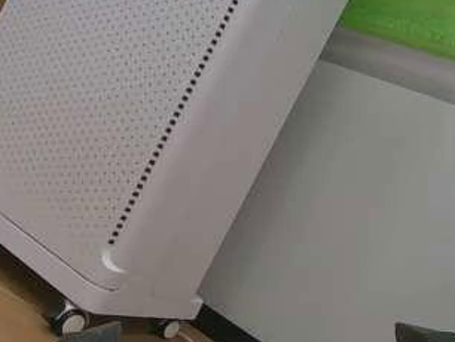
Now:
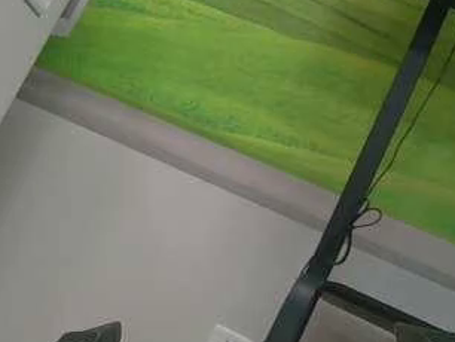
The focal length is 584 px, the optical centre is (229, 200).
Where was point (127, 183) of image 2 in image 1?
[431, 134]
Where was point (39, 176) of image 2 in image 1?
[335, 131]
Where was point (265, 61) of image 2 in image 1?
out of view
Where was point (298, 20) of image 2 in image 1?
out of view
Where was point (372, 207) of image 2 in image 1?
out of view
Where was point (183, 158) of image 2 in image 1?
out of view
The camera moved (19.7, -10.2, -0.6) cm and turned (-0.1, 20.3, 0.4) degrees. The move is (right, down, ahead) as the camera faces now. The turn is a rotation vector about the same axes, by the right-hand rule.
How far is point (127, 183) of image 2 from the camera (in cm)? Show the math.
Match in image 1: (431, 134)
Lens distortion: small
Corrected for the turn = (431, 134) rotated by (0.1, -20.3, -0.4) degrees = (216, 136)
Shift in x = 216 - 127 = 89 px
Pixels from centre = 216 - 229 = -13 px
Depth = (focal length * move right - pixels from centre * move ahead) / shift = (584 * 19.7 - (-13) * (-0.6)) / 89 = (11504.8 - 7.8) / 89 = 11497 / 89 = 129.2 cm
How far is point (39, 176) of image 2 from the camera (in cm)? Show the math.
Match in image 1: (335, 131)
Lens distortion: small
Corrected for the turn = (335, 131) rotated by (0.1, -20.3, -0.4) degrees = (125, 130)
Shift in x = 125 - 39 = 86 px
Pixels from centre = 125 - 229 = -104 px
Depth = (focal length * move right - pixels from centre * move ahead) / shift = (584 * 19.7 - (-104) * (-0.6)) / 86 = (11504.8 - 62.4) / 86 = 11442.4 / 86 = 133.1 cm
